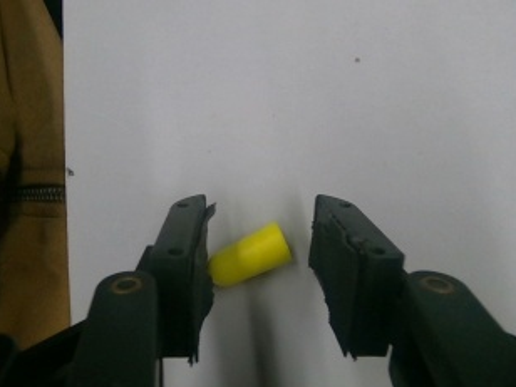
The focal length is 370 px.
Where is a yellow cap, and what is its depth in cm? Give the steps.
Location: (250, 253)
Opposite edges: (239, 240), (257, 276)
Span in pixels = √((257 − 239)² + (276 − 240)²) = 40 px
Physical span ≈ 1.2 cm
Depth = focal length × physical span ÷ span in pixels = 370 × 1.2 ÷ 40 = 11.1 cm
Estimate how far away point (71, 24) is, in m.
0.130
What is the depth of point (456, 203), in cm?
11.2
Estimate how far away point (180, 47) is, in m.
0.127
